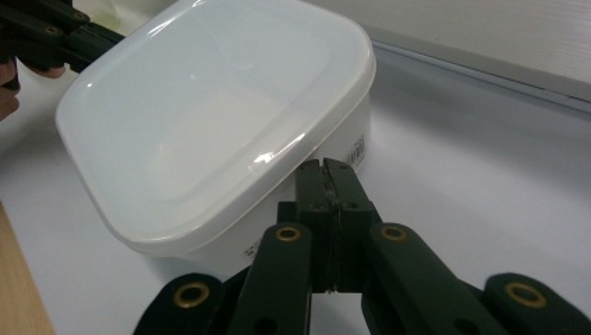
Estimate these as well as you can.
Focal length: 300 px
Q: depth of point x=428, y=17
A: It's about 17.6 centimetres away.
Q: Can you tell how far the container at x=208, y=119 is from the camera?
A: Approximately 11.9 centimetres.
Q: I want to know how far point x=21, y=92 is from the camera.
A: Close to 29.0 centimetres.
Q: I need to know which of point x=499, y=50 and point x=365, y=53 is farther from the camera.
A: point x=499, y=50
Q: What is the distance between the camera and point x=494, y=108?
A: It's about 15.4 centimetres away.
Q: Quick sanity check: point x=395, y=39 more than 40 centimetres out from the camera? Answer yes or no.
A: no
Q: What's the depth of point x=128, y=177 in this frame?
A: 11.9 centimetres from the camera.
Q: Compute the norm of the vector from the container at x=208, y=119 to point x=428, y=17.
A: Close to 14.3 centimetres.
